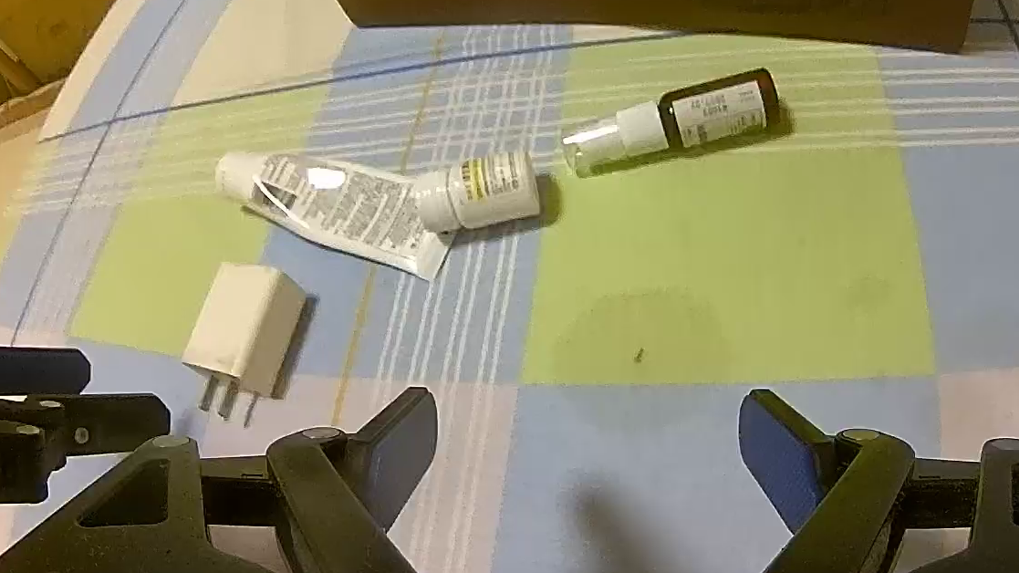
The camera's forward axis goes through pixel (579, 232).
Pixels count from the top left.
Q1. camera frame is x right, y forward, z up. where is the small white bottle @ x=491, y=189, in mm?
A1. (-38, 266, 19)

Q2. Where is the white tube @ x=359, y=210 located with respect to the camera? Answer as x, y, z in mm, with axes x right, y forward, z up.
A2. (-105, 301, 12)

